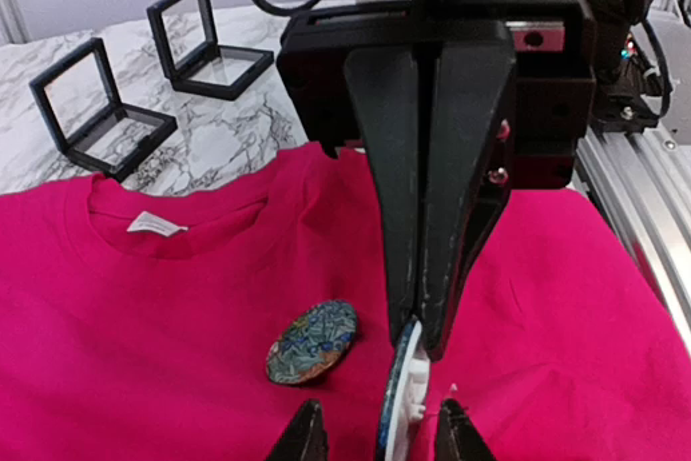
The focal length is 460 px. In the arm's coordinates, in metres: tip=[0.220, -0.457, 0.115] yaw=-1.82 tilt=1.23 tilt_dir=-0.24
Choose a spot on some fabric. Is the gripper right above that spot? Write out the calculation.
Fabric: pixel (114, 392)
Where the gripper would land: (381, 421)
Offset right in the picture ≈ -0.118 m
Offset up in the picture ≈ 0.023 m
Picture right, in the arm's axes = (cos(yaw), sin(yaw)) = (cos(-1.82), sin(-1.82)) = (-0.247, -0.969)
Picture up, in the arm's axes = (-sin(yaw), cos(yaw)) = (0.969, -0.247)
Move = offset right × picture right + offset up × picture up = -0.118 × (-0.247, -0.969) + 0.023 × (0.969, -0.247) = (0.051, 0.109) m
Goal = tip + move = (0.220, -0.457) + (0.051, 0.109) = (0.271, -0.348) m
Distance to move = √(0.051² + 0.109²) = 0.120 m
Lined up (within 0.02 m)? 0.120 ≥ 0.02, so no
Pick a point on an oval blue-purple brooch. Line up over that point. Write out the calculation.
Oval blue-purple brooch: pixel (317, 340)
Where the gripper would land: (381, 421)
Offset right in the picture ≈ -0.029 m
Offset up in the picture ≈ 0.059 m
Picture right, in the arm's axes = (cos(yaw), sin(yaw)) = (cos(-1.82), sin(-1.82)) = (-0.247, -0.969)
Picture up, in the arm's axes = (-sin(yaw), cos(yaw)) = (0.969, -0.247)
Move = offset right × picture right + offset up × picture up = -0.029 × (-0.247, -0.969) + 0.059 × (0.969, -0.247) = (0.064, 0.014) m
Goal = tip + move = (0.220, -0.457) + (0.064, 0.014) = (0.284, -0.443) m
Distance to move = √(0.064² + 0.014²) = 0.066 m
Lined up before moving (within 0.02 m)? 0.066 ≥ 0.02, so no
